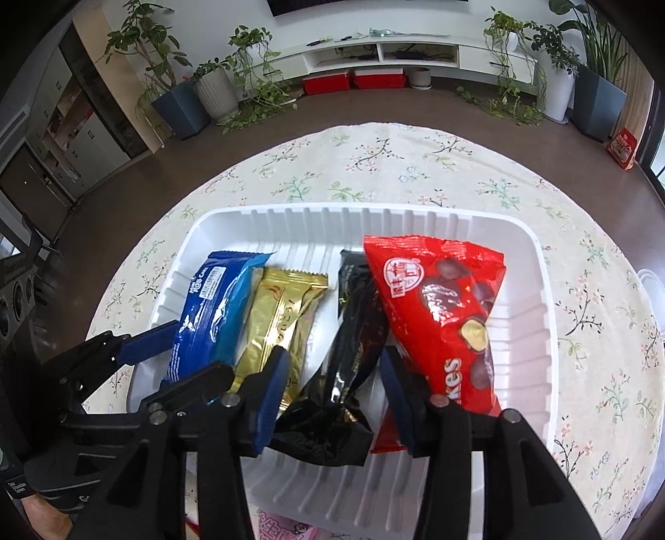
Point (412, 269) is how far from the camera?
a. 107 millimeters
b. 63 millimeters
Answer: a. 107 millimeters
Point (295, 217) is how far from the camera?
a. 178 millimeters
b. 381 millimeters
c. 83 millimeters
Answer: a. 178 millimeters
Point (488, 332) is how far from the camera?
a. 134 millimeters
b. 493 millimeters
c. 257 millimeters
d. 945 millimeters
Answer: a. 134 millimeters
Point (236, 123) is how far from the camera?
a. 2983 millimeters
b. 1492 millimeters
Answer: b. 1492 millimeters
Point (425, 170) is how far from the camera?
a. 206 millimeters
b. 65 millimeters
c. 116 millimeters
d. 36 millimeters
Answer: a. 206 millimeters
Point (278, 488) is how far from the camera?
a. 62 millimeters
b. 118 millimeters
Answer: b. 118 millimeters
